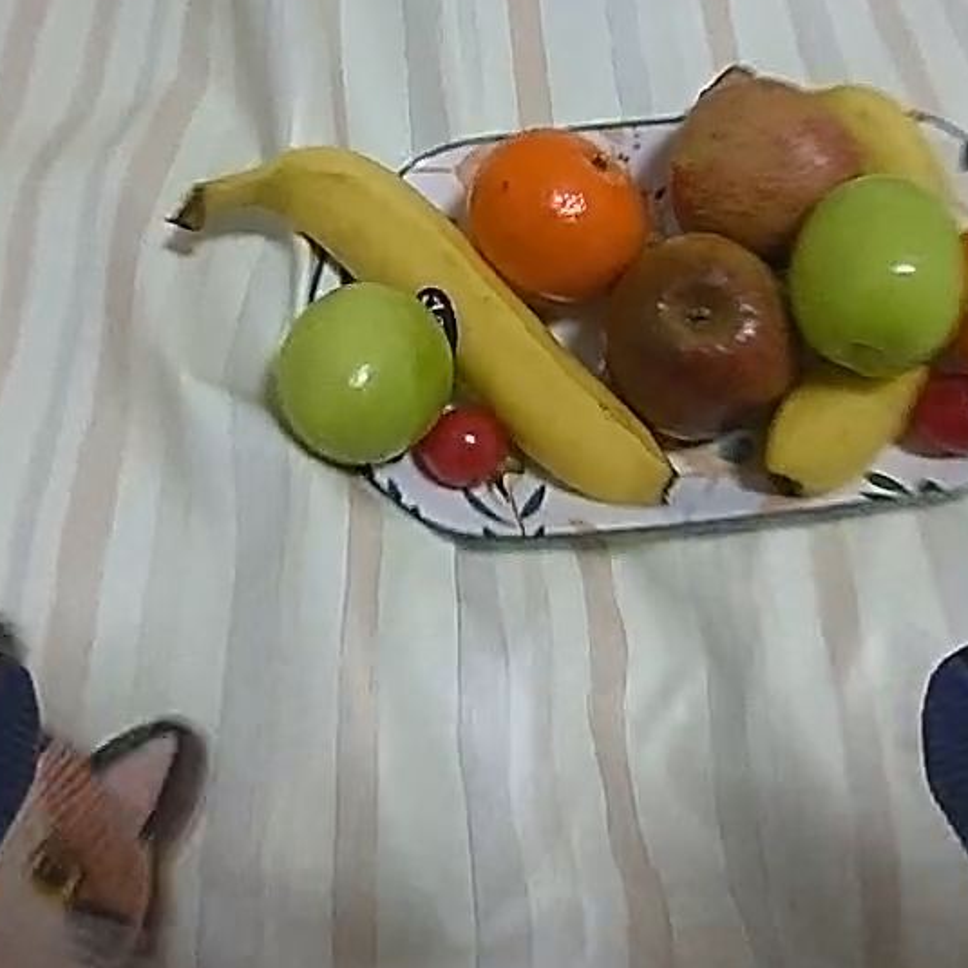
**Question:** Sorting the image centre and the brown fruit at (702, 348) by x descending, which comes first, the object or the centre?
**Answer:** The object

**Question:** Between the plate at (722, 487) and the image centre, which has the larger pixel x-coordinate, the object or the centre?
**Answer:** The object

